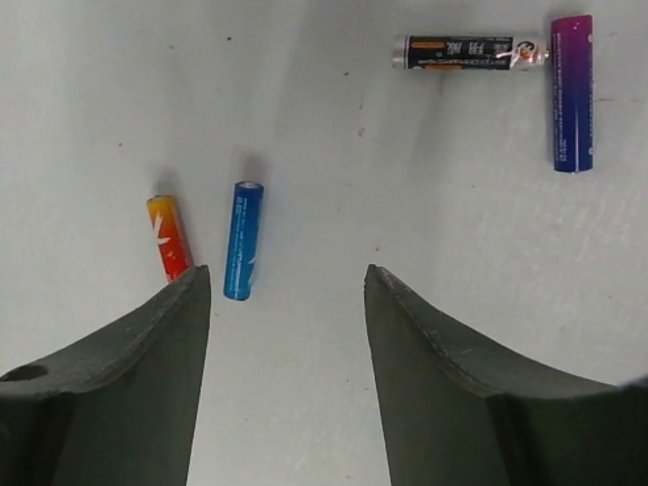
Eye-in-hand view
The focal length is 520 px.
[request] Do I correct left or right to get aligned with the purple-blue battery seen at (572, 93)?
[reply] Right.
[request] need to line the fingers up with the blue battery seen at (243, 239), which way, left or right?
[reply] Left.
[request] how much distance between gripper fingers and the black battery seen at (463, 52)
[reply] 8 centimetres.
[request] Is the red-orange battery seen at (169, 238) less than 10 centimetres from the gripper's fingertips?
[reply] Yep.
